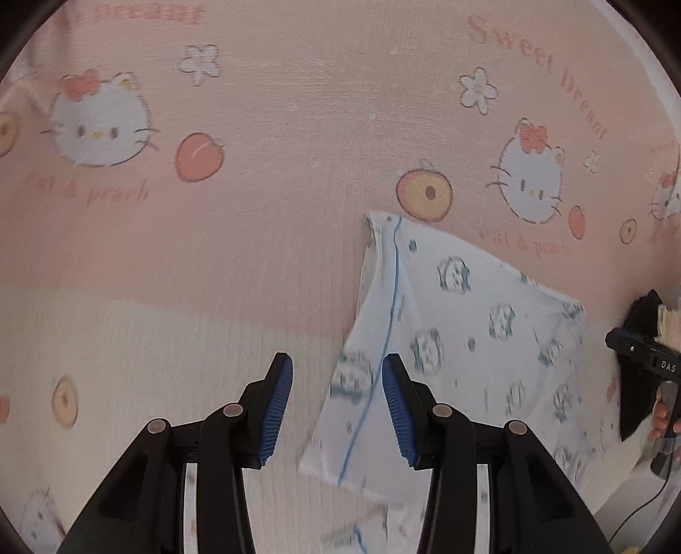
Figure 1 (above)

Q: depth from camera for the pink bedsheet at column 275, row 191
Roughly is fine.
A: roughly 10 inches
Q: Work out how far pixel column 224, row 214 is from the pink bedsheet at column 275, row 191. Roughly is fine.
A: roughly 2 inches
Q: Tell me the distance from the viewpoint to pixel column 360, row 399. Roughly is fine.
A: roughly 8 inches
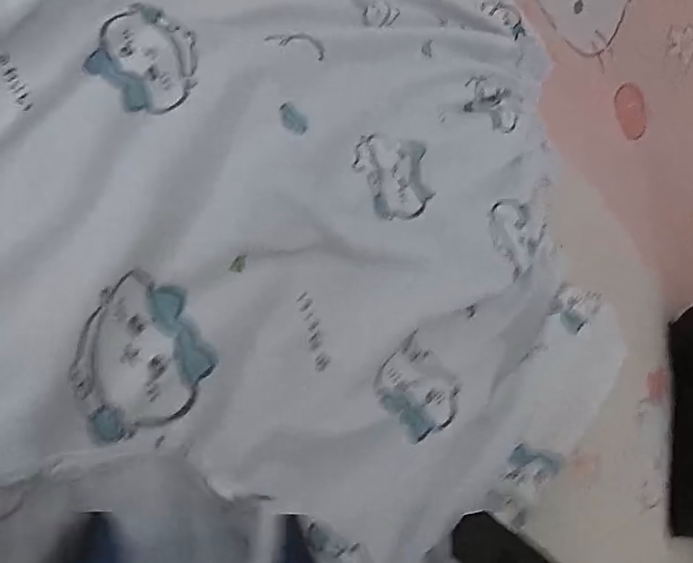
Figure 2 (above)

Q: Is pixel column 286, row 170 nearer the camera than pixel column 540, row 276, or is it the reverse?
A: pixel column 286, row 170
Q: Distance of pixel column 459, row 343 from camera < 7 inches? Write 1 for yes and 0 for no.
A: 0
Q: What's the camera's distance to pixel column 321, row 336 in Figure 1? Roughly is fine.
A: roughly 8 inches
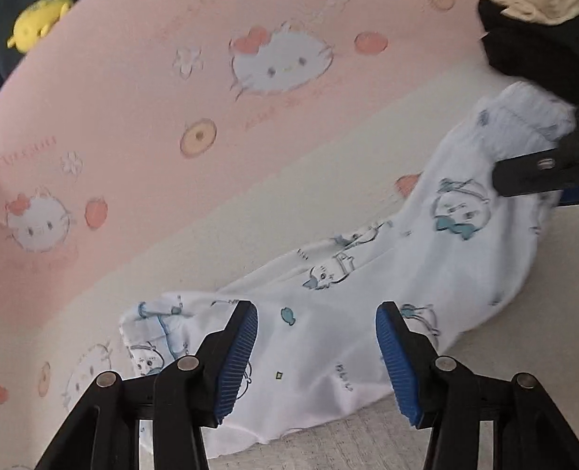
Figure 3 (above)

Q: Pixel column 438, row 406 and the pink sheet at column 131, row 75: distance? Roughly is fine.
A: roughly 22 inches
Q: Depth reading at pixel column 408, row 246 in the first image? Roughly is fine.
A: roughly 10 inches
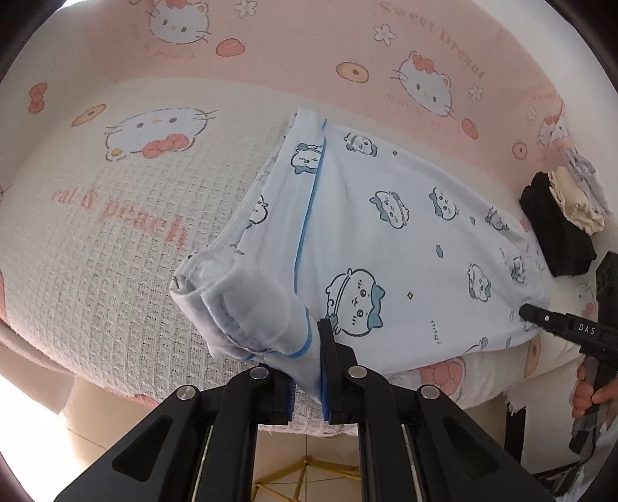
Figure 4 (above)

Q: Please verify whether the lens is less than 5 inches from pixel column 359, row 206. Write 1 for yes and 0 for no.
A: 0
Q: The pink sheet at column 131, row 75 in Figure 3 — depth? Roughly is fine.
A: roughly 15 inches
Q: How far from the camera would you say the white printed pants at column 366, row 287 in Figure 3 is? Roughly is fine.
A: roughly 7 inches
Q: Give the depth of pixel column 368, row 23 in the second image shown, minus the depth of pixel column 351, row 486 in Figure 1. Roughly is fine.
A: 3 inches
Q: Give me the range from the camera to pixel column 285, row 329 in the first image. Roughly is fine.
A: roughly 8 inches
